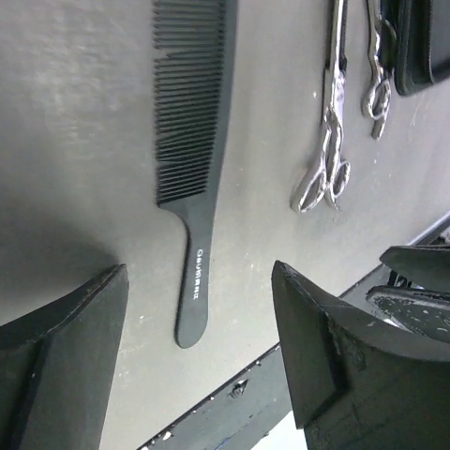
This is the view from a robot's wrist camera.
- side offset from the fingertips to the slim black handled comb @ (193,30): left: 2 millimetres
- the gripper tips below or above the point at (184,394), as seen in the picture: above
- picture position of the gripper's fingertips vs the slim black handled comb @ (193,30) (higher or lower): lower
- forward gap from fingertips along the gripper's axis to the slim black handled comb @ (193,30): 53 millimetres
